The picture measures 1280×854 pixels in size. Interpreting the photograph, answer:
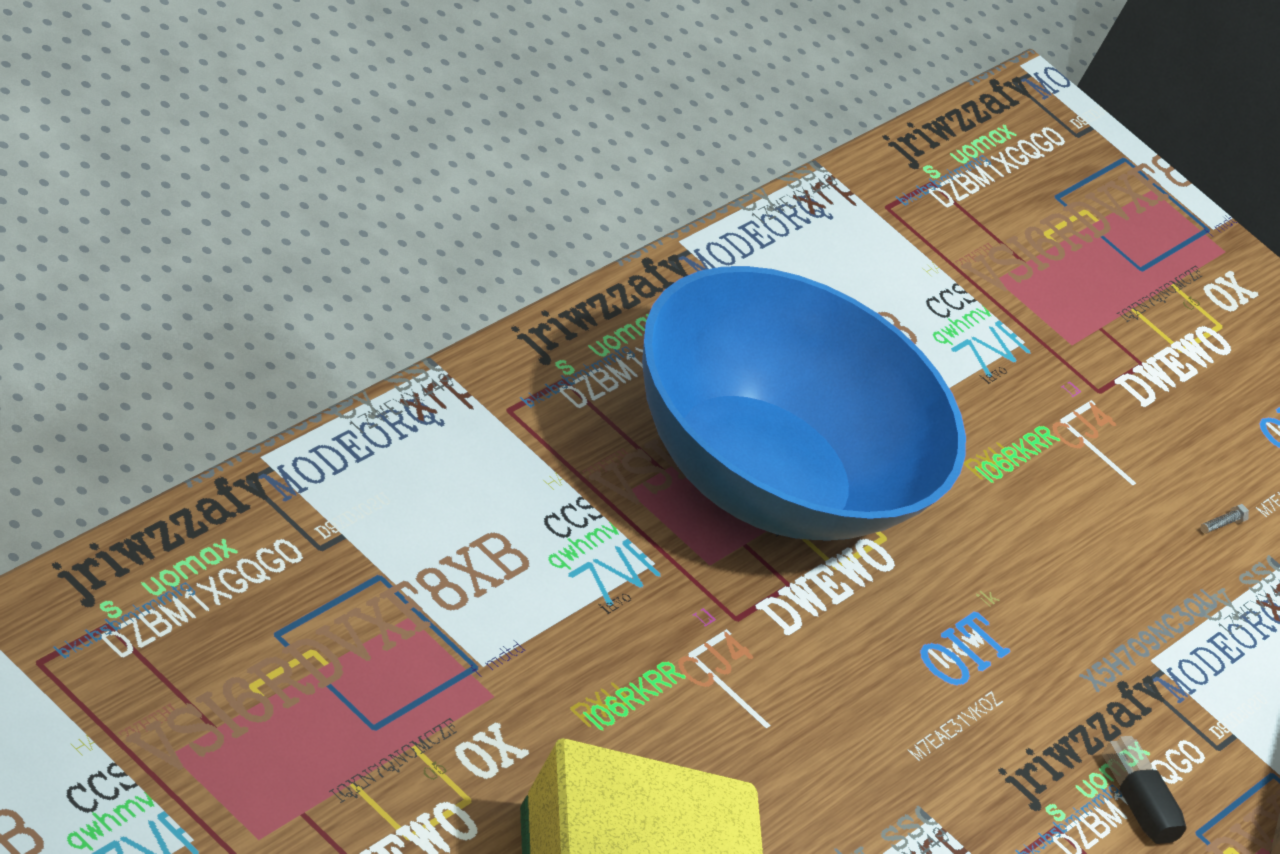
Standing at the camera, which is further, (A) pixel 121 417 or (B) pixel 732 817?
(A) pixel 121 417

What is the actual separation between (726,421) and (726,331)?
3.3 centimetres

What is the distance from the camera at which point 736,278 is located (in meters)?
1.61

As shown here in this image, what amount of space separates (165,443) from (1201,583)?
35.20 inches

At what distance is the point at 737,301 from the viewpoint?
63.76 inches

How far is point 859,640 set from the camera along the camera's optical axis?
5.127ft

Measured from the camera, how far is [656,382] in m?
1.55

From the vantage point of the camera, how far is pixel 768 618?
5.094 feet

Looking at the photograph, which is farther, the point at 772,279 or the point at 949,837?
the point at 772,279

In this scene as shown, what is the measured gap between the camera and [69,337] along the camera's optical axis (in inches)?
96.70

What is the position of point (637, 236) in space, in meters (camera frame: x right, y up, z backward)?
(-0.001, 0.113, -2.712)

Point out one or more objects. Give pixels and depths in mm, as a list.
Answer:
- bolt (1226, 519): 1683 mm

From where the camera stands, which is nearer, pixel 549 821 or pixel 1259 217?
pixel 549 821

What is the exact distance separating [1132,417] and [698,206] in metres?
1.06

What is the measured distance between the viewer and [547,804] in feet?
4.64

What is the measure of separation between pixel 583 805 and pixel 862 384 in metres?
0.28

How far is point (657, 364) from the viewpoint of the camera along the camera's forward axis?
5.214ft

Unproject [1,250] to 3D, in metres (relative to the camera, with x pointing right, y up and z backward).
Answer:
(-0.347, 0.096, -2.485)
